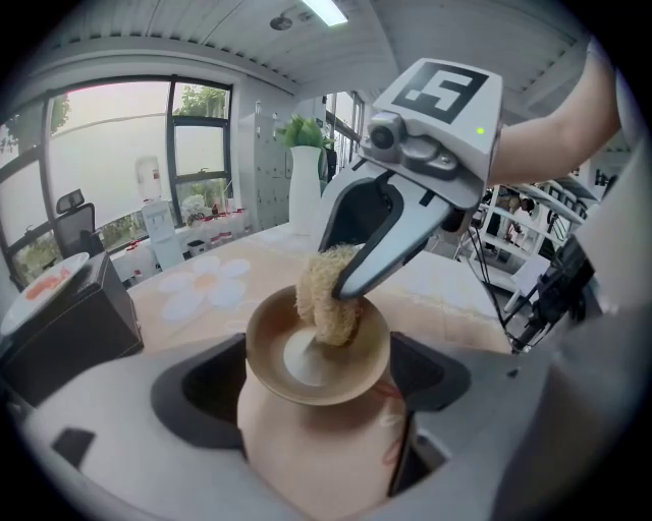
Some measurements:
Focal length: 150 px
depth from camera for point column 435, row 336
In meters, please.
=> About 0.15 m.
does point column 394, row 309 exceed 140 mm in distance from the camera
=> Yes.
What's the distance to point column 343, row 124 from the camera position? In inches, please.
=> About 171 in.
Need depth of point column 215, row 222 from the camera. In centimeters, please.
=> About 182 cm.
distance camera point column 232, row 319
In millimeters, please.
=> About 168 mm.
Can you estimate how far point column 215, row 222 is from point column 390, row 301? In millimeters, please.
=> About 2320 mm.
